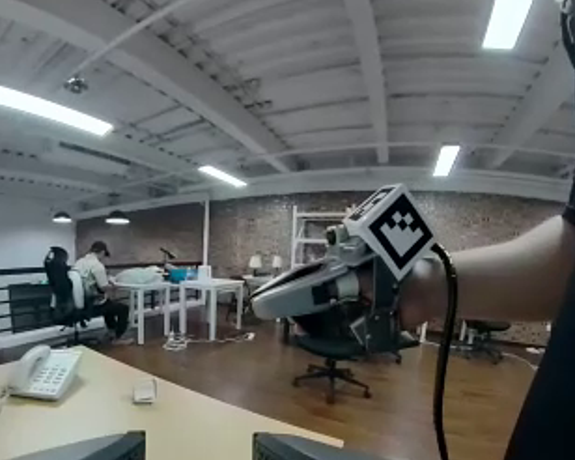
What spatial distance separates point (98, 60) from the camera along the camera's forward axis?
221.9cm

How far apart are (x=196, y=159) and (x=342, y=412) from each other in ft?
14.927

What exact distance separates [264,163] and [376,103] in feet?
8.783

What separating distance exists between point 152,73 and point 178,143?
227.6cm

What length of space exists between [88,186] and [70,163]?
83.3cm

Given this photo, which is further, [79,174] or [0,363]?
[79,174]

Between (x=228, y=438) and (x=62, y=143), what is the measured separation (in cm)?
453.3

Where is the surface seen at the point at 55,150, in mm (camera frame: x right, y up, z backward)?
(-3267, 1409, -3321)

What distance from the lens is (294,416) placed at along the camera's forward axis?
1.824 m

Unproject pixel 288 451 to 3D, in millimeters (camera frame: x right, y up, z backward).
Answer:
(5, -65, -70)

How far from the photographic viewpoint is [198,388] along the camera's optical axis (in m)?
2.047

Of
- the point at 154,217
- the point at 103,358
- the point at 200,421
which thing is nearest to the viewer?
the point at 200,421

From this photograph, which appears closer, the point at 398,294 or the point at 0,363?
the point at 398,294

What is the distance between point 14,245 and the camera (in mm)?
3852

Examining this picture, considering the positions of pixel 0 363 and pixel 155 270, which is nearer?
pixel 0 363

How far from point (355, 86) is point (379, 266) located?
332.4 centimetres

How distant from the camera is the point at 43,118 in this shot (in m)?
2.578

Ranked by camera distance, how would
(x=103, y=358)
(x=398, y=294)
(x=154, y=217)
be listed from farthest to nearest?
(x=154, y=217) → (x=103, y=358) → (x=398, y=294)

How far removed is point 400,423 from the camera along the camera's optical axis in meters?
1.841

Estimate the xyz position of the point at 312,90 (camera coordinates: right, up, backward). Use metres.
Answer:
(0.329, 1.540, -3.239)

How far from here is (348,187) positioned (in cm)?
514.9

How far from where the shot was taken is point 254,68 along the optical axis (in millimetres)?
2814

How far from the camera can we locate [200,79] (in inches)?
105.34
